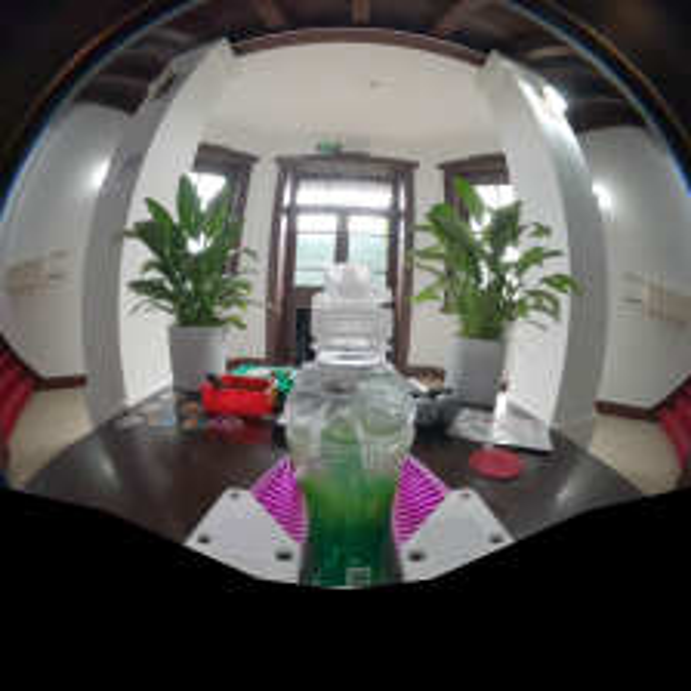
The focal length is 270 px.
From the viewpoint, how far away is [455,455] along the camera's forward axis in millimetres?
374

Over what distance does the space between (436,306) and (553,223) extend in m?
2.55

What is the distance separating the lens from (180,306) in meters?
0.57

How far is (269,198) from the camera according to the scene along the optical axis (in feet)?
10.42

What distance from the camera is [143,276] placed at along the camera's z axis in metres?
1.06

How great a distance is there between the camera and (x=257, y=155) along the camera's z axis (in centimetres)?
300.1

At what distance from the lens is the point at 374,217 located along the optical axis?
11.601ft

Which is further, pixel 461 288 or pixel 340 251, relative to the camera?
pixel 340 251

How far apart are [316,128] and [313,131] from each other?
83 millimetres

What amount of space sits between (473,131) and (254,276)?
356.5 centimetres

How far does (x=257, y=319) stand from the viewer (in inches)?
137.01

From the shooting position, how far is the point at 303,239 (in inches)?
143.12

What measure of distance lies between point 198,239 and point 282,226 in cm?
314.8

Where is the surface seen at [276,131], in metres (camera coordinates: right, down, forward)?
(-0.989, -2.957, 2.745)

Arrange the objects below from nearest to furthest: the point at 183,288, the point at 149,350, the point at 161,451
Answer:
the point at 161,451 < the point at 183,288 < the point at 149,350

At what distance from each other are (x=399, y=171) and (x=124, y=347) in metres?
3.71

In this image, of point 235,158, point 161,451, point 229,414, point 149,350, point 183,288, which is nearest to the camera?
point 161,451

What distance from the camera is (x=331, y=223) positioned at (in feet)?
11.77

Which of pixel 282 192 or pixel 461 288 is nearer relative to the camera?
pixel 461 288

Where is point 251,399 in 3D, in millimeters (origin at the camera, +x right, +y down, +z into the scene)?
(-176, 102, 467)

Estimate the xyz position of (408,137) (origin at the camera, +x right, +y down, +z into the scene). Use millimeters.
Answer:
(849, -2858, 2820)

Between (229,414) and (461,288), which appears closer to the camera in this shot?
(229,414)

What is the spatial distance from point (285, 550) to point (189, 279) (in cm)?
62.3
